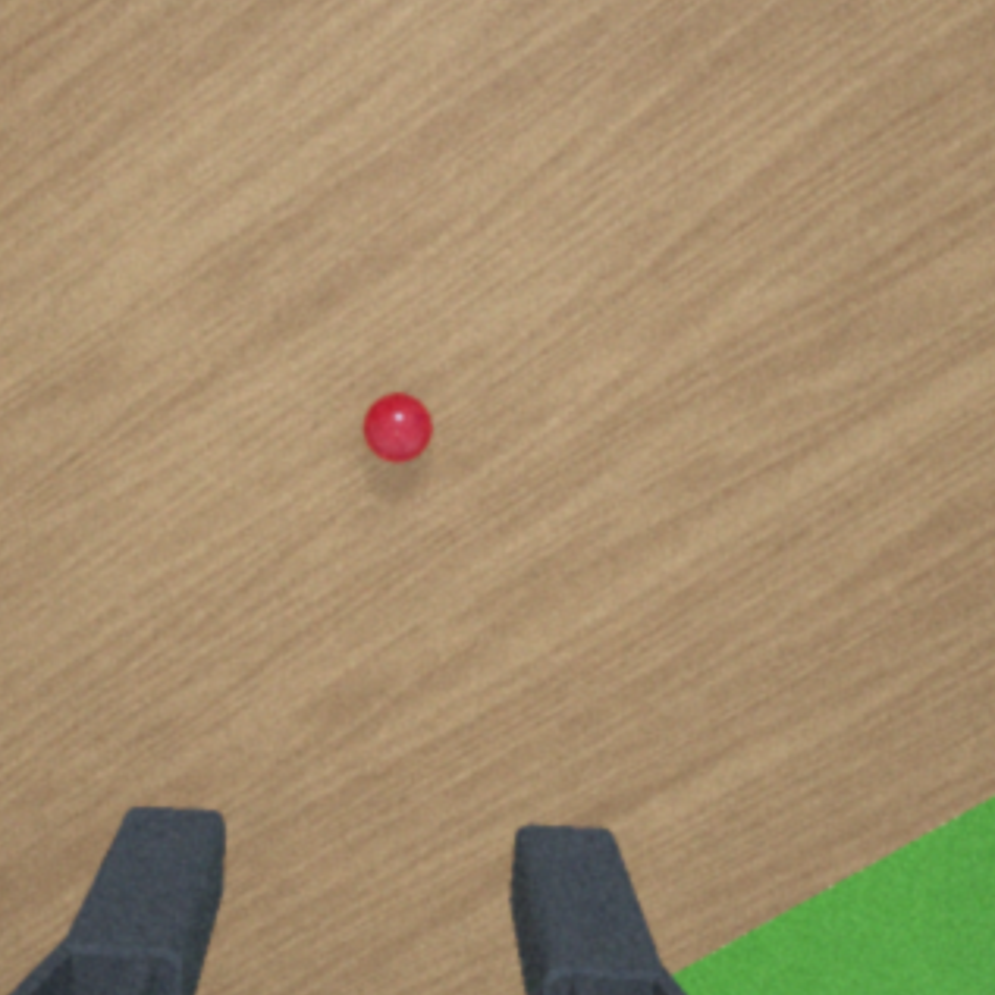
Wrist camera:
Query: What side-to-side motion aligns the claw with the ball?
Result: right 0.1 in
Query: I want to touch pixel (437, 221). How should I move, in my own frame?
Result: right 0.8 in, up 3.0 in, forward 12.7 in
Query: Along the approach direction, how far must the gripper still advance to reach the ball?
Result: about 11.4 in
